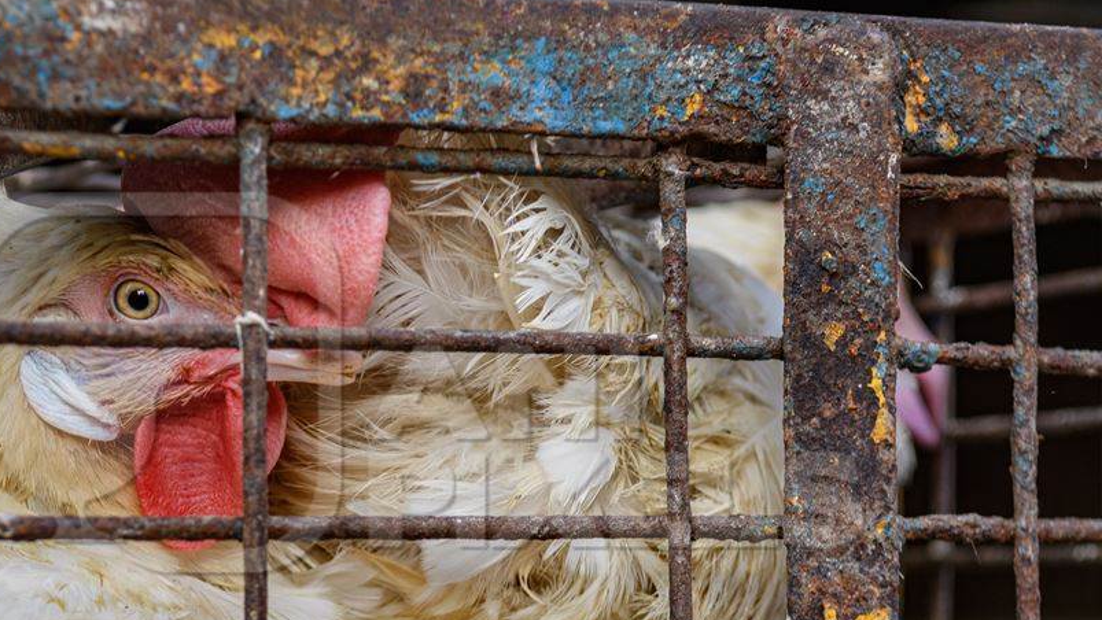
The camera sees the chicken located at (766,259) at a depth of 45.1 cm.
